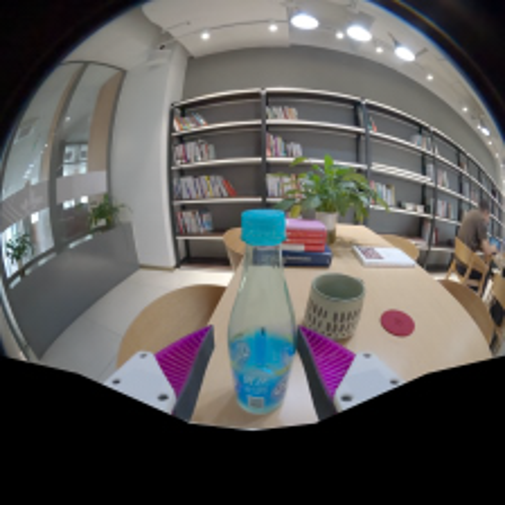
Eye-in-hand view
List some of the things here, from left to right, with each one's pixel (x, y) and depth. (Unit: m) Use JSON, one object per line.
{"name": "green potted plant", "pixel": [104, 213], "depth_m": 1.808}
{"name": "wooden chair", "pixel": [185, 309], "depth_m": 0.508}
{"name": "wooden chair", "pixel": [235, 246], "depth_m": 0.951}
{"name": "clear bottle", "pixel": [262, 330], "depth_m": 0.135}
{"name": "blue book", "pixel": [291, 258], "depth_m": 0.578}
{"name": "green potted plant", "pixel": [330, 190], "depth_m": 0.647}
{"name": "green ceramic cup", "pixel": [334, 305], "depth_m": 0.263}
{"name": "white book", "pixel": [368, 255], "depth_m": 0.601}
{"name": "red round coaster", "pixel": [397, 323], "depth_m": 0.297}
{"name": "wooden chair", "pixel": [406, 246], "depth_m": 0.864}

